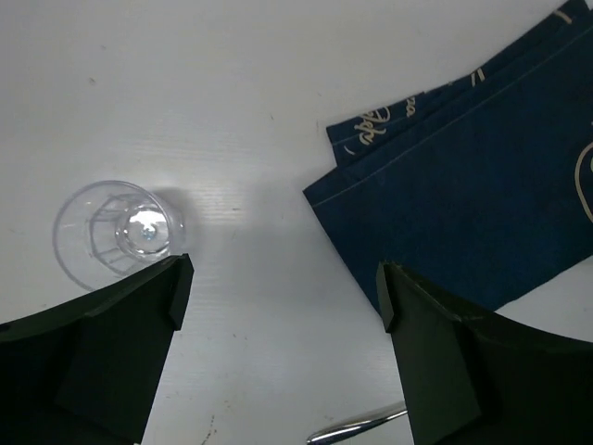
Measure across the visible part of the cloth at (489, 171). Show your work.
Physical size ~ 23.6 cm
Edges: (437, 90), (556, 274)
Apparent size = sqrt((556 - 437)**2 + (274 - 90)**2) = 219 px
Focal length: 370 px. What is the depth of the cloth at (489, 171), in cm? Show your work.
Depth = focal length * physical size / apparent size = 370 * 23.6 / 219 = 39.9 cm
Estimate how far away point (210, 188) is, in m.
0.351
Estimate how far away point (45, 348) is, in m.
0.070
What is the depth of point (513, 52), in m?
0.374
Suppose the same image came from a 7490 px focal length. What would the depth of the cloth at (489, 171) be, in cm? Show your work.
Depth = focal length * physical size / apparent size = 7490 * 23.6 / 219 = 807.1 cm
